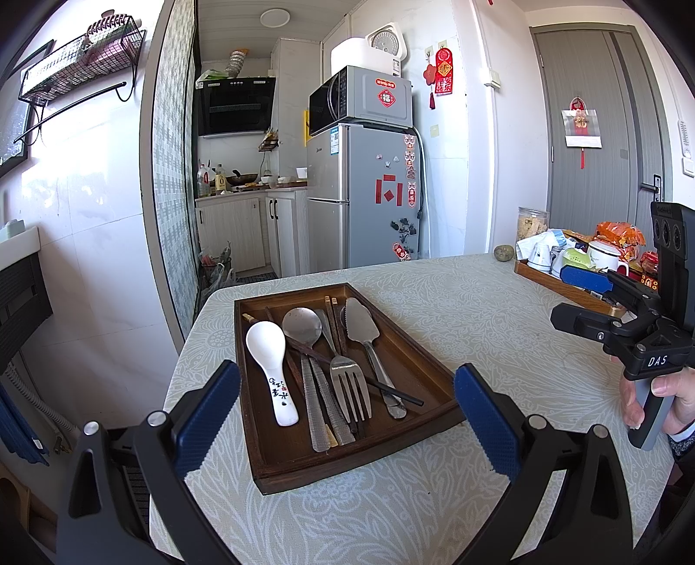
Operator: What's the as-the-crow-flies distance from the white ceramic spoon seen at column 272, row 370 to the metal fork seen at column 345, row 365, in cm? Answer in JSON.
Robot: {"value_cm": 6.9}
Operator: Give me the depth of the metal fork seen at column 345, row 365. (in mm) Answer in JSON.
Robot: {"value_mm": 222}
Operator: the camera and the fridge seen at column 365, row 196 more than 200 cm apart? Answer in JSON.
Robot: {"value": false}
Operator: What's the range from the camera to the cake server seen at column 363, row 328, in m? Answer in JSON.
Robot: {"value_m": 0.304}
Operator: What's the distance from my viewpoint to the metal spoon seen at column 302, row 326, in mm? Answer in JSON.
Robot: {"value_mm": 302}
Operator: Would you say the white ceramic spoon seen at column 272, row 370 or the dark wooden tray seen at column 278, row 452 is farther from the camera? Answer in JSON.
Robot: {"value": "white ceramic spoon"}
